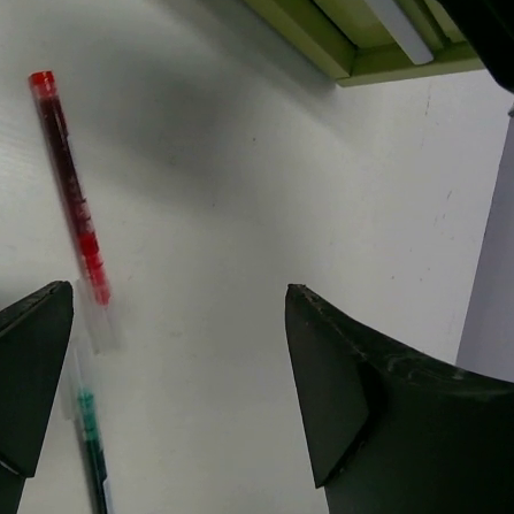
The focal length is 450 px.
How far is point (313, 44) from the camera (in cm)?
29.6
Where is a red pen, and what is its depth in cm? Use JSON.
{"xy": [41, 82], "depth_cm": 19.4}
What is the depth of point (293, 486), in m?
0.393
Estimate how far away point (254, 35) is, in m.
0.280
